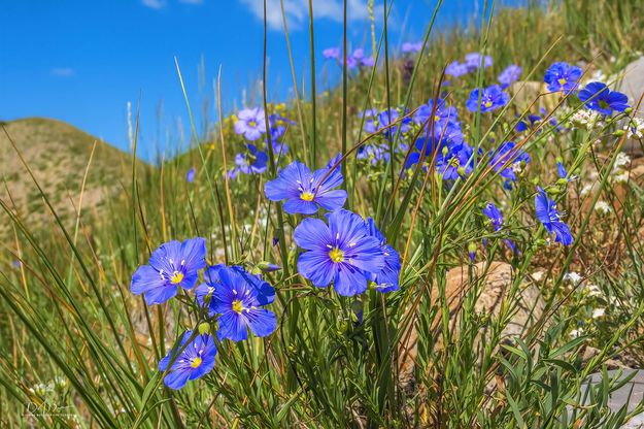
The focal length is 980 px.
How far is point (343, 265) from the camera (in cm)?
35.6
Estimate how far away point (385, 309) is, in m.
0.41
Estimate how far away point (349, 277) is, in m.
0.35
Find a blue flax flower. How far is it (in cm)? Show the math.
Location: (339, 252)
Opposite edges: (296, 228), (378, 272)
Apparent size = sqrt((378 - 296)^2 + (272 - 228)^2) = 93 px
Actual size: about 3.4 cm
Depth = focal length * actual size / apparent size = 980 * 3.4 / 93 = 35.8 cm
